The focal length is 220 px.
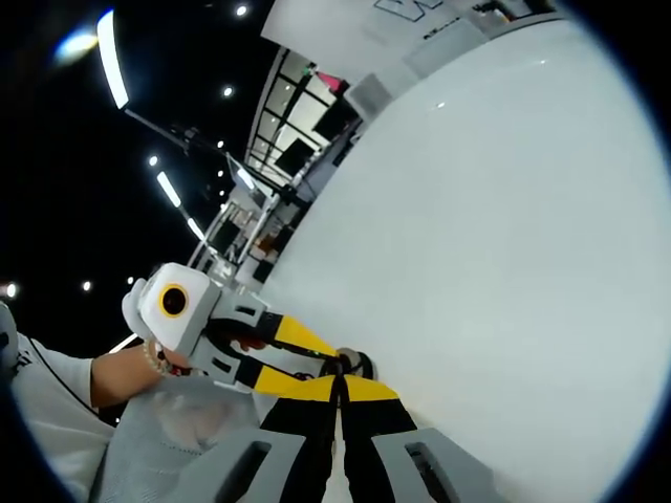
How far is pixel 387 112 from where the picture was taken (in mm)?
723

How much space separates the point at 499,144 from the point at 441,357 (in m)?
0.19

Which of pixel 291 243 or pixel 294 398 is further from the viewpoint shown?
pixel 291 243

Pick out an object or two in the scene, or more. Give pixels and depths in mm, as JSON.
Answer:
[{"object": "wheel", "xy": [358, 364], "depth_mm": 129}]

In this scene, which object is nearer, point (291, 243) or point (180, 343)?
point (180, 343)

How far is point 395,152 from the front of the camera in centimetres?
35.3

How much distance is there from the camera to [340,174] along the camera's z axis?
0.65m

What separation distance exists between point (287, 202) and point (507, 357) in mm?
857

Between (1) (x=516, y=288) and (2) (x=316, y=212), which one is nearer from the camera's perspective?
(1) (x=516, y=288)

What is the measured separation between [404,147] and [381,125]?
420 mm

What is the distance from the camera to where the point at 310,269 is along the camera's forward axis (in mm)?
357

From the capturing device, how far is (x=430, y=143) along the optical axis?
10.28 inches

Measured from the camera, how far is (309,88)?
250.5 cm

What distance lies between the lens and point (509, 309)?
0.09 metres

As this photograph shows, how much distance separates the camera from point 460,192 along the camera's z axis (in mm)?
161

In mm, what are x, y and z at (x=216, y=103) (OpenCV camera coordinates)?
(-1748, -2341, 2171)

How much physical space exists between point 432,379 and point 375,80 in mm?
1871

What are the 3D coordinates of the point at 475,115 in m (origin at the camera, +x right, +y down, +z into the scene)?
(0.177, -0.195, 0.196)
